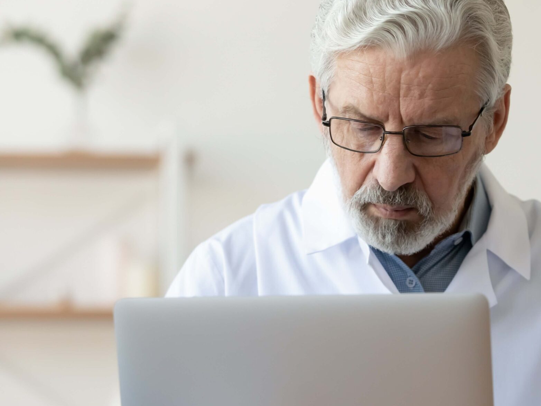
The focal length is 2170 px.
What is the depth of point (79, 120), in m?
2.587
